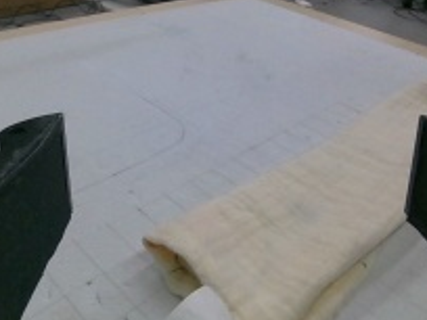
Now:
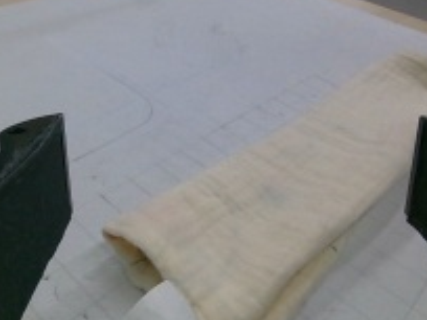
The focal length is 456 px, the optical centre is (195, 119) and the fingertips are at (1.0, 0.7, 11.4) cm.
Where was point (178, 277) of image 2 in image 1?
[217, 282]
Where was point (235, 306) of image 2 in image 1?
[271, 313]
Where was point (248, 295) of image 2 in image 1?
[282, 304]
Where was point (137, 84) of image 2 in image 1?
[168, 107]
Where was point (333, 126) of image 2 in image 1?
[360, 149]
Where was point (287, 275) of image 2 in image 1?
[320, 286]
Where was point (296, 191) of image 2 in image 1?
[326, 208]
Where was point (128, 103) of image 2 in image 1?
[161, 124]
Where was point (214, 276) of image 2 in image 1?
[250, 285]
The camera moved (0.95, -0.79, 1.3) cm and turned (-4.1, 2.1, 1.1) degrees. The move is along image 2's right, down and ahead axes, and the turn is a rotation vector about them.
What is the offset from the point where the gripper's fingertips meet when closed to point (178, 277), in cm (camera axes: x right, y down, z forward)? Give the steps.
In image 1: (217, 282)
Lens distortion: small
With the camera's turn undone = (217, 282) rotated by (4.1, -2.1, -1.1) degrees = (203, 246)
Disparity in y = 246 − 277 = -31 px
Pixels from centre = 246 − 119 = 127 px
Depth = (focal length × move down − pixels from centre × move ahead) / disparity = (456 × (-0.79) − 127 × 1.3) / (-31) = (-360.24 − 165.1) / (-31) = -525.34 / (-31) = 16.9 cm
Right of the camera = (x − centre x) × depth / focal length = (178 − 195) × 16.9 / 456 = -0.6 cm
Down from the camera = (y − centre y) × depth / focal length = (277 − 119) × 16.9 / 456 = 5.9 cm
From the fingertips = (right, down, depth) − fingertips = (-0.6, 5.9, 16.9) − (1.0, 0.7, 11.4) = (-1.6, 5.2, 5.5) cm
Between the fingers? no
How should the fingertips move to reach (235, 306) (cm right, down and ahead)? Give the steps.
In image 1: (271, 313)
Lens distortion: small
With the camera's turn undone = (271, 313) rotated by (4.1, -2.1, -1.1) degrees = (255, 273)
Disparity in y = 273 − 306 = -33 px
Pixels from centre = 273 − 119 = 154 px
Depth = (focal length × move down − pixels from centre × move ahead) / disparity = (456 × (-0.79) − 154 × 1.3) / (-33) = (-360.24 − 200.2) / (-33) = -560.44 / (-33) = 17.0 cm
Right of the camera = (x − centre x) × depth / focal length = (235 − 195) × 17.0 / 456 = 1.5 cm
Down from the camera = (y − centre y) × depth / focal length = (306 − 119) × 17.0 / 456 = 7.0 cm
From the fingertips = (right, down, depth) − fingertips = (1.5, 7.0, 17.0) − (1.0, 0.7, 11.4) = (0.5, 6.3, 5.6) cm
Between the fingers? no
